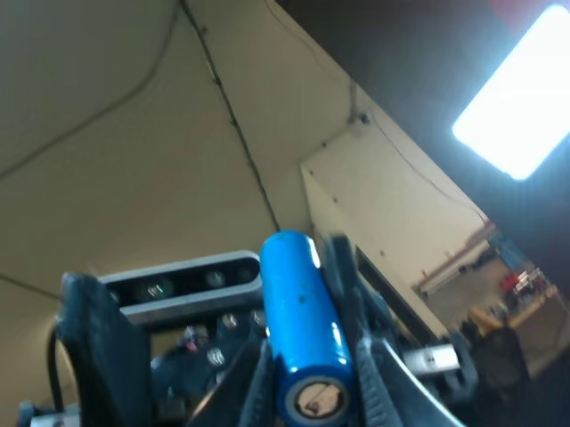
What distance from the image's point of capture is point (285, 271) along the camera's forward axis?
0.416 feet

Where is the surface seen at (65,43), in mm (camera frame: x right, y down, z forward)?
(-916, -725, 2213)

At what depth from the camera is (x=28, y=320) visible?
3.151 m

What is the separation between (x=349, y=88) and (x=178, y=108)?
1170 mm

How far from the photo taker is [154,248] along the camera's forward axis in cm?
338.2

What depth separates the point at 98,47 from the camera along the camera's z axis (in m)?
2.308

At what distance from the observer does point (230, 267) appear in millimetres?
266

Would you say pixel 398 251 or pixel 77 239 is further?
pixel 398 251

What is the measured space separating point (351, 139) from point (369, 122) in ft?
0.521

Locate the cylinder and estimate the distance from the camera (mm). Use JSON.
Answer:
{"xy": [302, 303], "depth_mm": 114}

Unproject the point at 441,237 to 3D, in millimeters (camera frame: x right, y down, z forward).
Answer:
(867, 93, 3157)

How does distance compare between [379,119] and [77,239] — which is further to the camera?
[379,119]

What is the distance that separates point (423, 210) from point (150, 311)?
3113 mm

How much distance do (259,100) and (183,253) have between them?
1.181 meters

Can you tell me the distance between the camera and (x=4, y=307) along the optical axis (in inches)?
117.09

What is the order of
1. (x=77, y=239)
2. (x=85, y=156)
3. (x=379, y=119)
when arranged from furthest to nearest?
(x=379, y=119) > (x=77, y=239) > (x=85, y=156)

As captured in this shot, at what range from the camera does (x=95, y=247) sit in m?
3.082

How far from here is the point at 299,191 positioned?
12.850 ft
